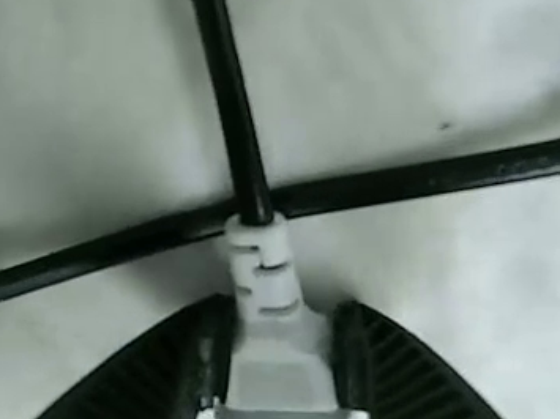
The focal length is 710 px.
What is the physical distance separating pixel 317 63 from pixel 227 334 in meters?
0.05

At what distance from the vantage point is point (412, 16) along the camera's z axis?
0.10m

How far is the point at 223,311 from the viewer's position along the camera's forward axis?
118 mm

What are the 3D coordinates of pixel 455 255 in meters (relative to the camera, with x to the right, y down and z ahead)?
(0.028, 0.008, 0.114)

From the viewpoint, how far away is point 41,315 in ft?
0.41

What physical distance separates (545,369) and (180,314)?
64mm

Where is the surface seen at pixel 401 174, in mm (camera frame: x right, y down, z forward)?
(18, -5, 106)

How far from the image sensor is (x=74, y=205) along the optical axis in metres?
0.11

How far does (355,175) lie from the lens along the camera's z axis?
10.8 cm

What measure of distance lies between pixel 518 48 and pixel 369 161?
26 millimetres

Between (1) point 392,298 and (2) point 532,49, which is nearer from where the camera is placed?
(2) point 532,49

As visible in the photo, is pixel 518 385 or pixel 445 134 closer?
pixel 445 134

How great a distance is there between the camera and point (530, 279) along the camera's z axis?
0.380ft

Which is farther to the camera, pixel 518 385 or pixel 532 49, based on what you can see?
pixel 518 385

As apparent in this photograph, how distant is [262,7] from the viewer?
0.10 meters

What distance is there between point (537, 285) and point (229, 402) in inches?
2.12

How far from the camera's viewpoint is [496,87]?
10.1 cm

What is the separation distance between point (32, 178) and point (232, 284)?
0.04 metres

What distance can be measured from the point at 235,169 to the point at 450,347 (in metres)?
0.05

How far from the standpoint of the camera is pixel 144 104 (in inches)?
4.16

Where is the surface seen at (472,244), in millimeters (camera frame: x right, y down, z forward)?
(31, 6, 113)
